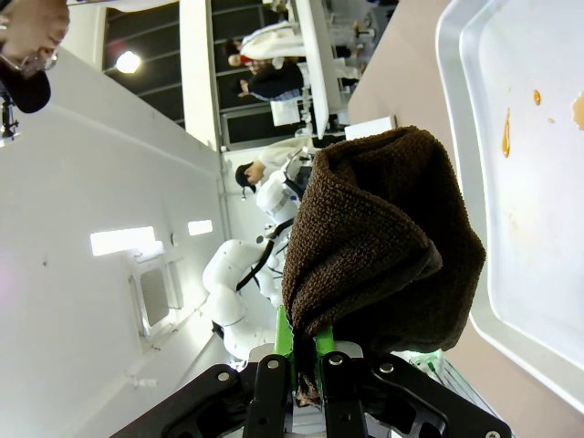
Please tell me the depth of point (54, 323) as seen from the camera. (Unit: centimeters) 161.3 centimeters
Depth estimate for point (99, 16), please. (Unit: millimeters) 4035 millimeters
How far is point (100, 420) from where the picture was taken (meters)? 1.735 meters
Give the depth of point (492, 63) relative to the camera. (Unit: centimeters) 26.0 centimeters
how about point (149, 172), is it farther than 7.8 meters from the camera no
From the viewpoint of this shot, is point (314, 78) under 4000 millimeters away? yes
